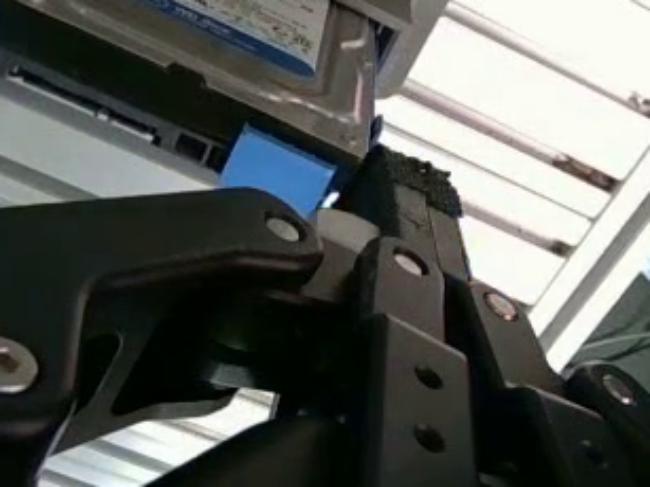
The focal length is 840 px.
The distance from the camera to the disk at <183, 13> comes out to 239 mm.
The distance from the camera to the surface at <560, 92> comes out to 370 mm.
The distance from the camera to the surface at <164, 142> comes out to 222 mm.
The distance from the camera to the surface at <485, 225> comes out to 409 mm.
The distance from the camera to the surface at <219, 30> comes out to 241 mm.
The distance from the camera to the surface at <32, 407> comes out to 70 mm.
